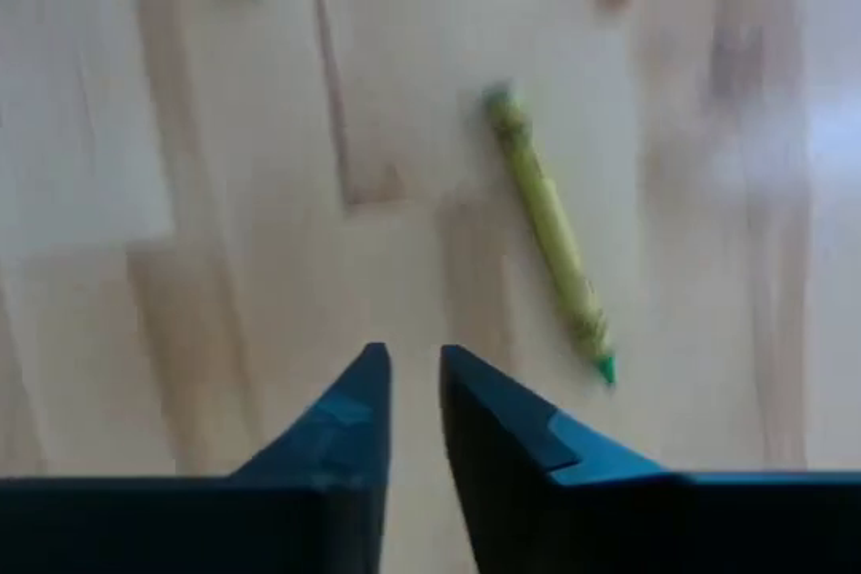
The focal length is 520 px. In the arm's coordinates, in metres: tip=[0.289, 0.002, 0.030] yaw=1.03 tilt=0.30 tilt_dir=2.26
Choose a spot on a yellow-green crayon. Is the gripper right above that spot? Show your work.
Yellow-green crayon: pixel (579, 305)
Spot straight below the gripper: (401, 340)
Error right in the picture ≈ 0.054 m
Error up in the picture ≈ 0.009 m
Picture right, in the arm's axes = (cos(yaw), sin(yaw)) = (cos(1.03), sin(1.03)) = (0.515, 0.857)
Picture up, in the arm's axes = (-sin(yaw), cos(yaw)) = (-0.857, 0.515)
Move = error right × picture right + error up × picture up = 0.054 × (0.515, 0.857) + 0.009 × (-0.857, 0.515) = (0.020, 0.051) m
Target = tip + move = (0.289, 0.002) + (0.020, 0.051) = (0.309, 0.053) m
Length of the move = √(0.020² + 0.051²) = 0.055 m
Lined up (within 0.02 m)? 0.055 ≥ 0.02, so no
